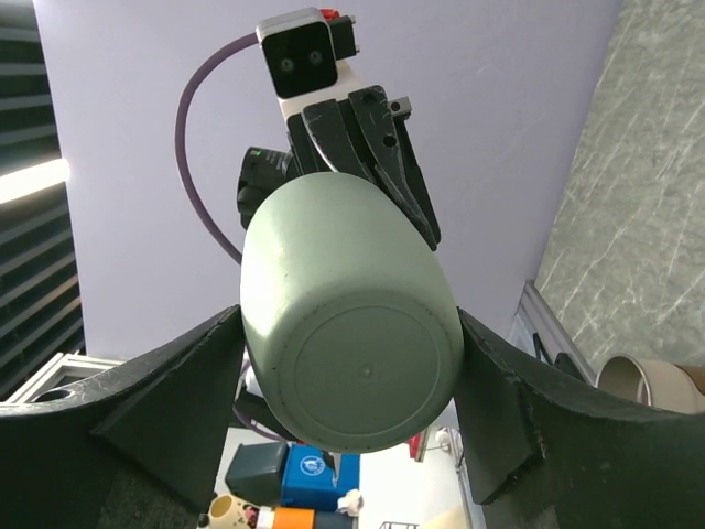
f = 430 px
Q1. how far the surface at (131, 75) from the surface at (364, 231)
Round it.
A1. That's roughly 73 cm.

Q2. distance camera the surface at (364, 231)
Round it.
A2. 12 cm from the camera.

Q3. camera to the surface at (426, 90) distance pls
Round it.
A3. Maybe 68 cm.

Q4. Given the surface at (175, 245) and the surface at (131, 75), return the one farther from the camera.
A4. The surface at (175, 245), I'd say.

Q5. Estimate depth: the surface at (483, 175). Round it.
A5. About 73 cm.

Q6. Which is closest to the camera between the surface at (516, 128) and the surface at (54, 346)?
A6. Going with the surface at (516, 128).

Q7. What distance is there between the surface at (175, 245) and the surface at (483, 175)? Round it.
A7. Estimated: 56 cm.

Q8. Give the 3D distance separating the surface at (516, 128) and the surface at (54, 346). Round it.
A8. Roughly 279 cm.

